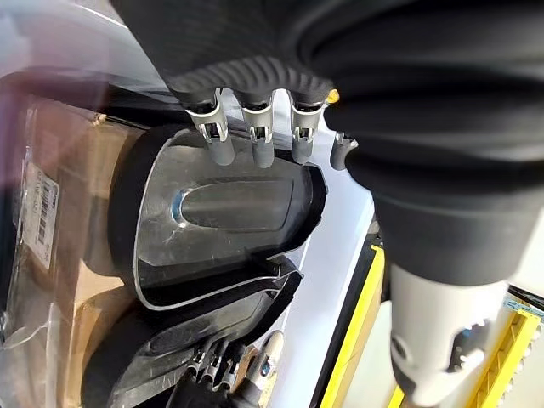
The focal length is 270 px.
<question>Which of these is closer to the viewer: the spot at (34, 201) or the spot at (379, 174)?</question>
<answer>the spot at (379, 174)</answer>
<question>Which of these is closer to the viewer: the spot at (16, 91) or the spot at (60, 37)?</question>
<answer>the spot at (60, 37)</answer>
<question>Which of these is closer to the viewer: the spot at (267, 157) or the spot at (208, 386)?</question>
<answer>the spot at (267, 157)</answer>
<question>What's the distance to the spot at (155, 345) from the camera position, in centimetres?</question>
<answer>~22.9 centimetres</answer>
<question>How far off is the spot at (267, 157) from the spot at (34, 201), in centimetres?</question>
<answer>~22.4 centimetres</answer>
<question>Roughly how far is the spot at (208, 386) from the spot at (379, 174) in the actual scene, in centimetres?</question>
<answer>~28.0 centimetres</answer>
